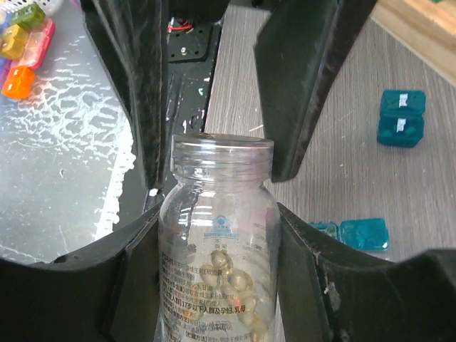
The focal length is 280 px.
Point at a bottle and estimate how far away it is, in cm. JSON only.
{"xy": [219, 228], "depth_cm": 9.5}
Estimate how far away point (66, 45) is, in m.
0.536
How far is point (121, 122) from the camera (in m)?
0.425
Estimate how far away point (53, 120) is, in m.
0.474
